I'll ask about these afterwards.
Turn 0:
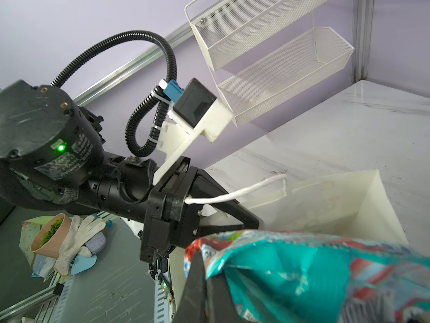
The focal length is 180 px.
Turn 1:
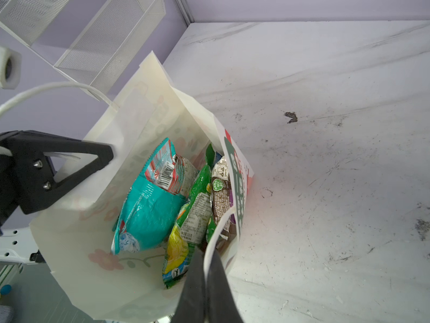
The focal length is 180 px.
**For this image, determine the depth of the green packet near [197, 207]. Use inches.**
The distance between the lens and the green packet near [197, 207] is 9.0 inches.

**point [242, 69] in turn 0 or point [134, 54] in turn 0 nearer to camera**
In the depth comparison of point [242, 69] in turn 0 and point [134, 54] in turn 0, the closer one is point [134, 54] in turn 0.

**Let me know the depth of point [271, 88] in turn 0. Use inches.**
The distance between the lens and point [271, 88] in turn 0 is 23.1 inches.

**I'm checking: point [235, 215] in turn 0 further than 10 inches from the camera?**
No.

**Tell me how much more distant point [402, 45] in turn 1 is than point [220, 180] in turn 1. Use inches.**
Behind point [220, 180] in turn 1, at a greater camera distance, sits point [402, 45] in turn 1, by 5.9 inches.

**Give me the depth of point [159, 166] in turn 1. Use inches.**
Seen from the camera, point [159, 166] in turn 1 lies at a depth of 8.5 inches.

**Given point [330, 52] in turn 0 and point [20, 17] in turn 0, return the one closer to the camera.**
Of point [20, 17] in turn 0 and point [330, 52] in turn 0, the one nearer the lens is point [20, 17] in turn 0.

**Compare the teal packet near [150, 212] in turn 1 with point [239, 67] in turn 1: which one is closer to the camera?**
Between the teal packet near [150, 212] in turn 1 and point [239, 67] in turn 1, the lens is nearest to the teal packet near [150, 212] in turn 1.

